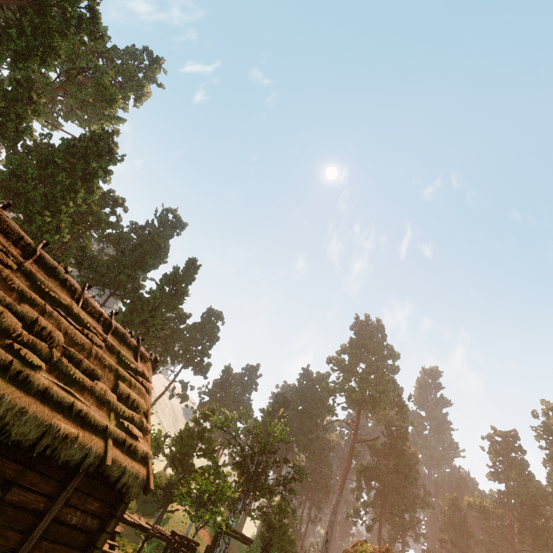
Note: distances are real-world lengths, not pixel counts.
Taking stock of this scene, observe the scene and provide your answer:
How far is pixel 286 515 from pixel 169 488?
50.7ft

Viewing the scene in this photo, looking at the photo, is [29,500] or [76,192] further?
[76,192]

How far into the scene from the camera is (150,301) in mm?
48229

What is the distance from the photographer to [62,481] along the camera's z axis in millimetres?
7735

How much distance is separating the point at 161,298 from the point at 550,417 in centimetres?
7608

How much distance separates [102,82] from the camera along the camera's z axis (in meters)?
41.0

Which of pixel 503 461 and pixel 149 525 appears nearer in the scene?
pixel 149 525

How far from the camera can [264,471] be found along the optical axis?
25053 mm

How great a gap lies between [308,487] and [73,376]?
65.5 m

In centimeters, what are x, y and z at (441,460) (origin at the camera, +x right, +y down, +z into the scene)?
(4654, 5196, 7845)

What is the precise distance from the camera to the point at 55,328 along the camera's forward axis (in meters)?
9.16

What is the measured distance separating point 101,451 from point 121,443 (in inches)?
43.3

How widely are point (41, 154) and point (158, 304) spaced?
86.2 ft

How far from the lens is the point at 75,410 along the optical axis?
813 centimetres

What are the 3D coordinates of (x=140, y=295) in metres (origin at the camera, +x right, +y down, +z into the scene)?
(-22.54, 3.23, 46.36)

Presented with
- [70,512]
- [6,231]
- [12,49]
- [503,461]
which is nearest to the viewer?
[70,512]

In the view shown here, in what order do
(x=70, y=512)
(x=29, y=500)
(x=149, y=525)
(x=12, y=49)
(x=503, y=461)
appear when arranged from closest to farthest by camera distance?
(x=29, y=500)
(x=70, y=512)
(x=149, y=525)
(x=12, y=49)
(x=503, y=461)

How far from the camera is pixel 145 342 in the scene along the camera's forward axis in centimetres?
4881

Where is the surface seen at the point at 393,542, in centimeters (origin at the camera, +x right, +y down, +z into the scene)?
(1950, 4448, 4631)

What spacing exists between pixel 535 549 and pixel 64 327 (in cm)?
7079

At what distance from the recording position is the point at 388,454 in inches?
2204

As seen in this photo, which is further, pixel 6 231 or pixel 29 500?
pixel 6 231

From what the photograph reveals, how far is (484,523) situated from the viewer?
49801mm
